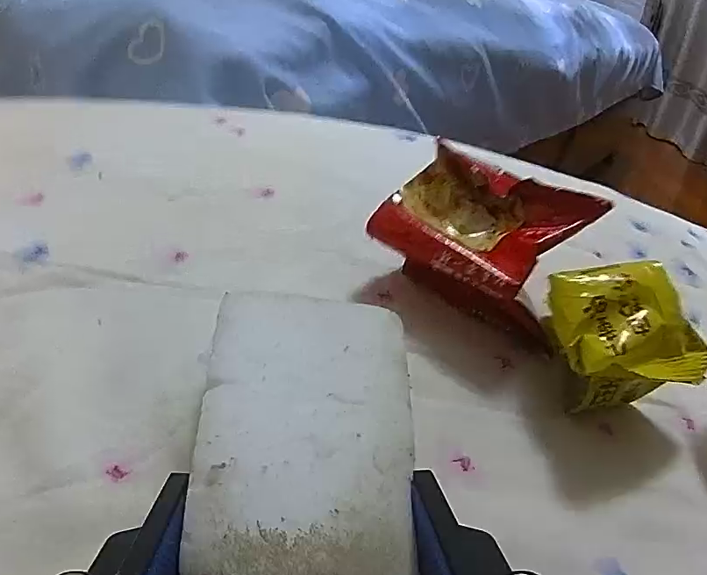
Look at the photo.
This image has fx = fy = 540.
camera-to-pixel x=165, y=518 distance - 9.1 centimeters
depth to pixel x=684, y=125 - 211.9 centimeters
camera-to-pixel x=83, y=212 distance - 21.0 centimeters
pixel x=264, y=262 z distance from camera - 20.3 centimeters
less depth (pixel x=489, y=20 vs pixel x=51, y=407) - pixel x=51, y=407
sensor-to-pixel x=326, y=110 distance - 42.3 centimeters
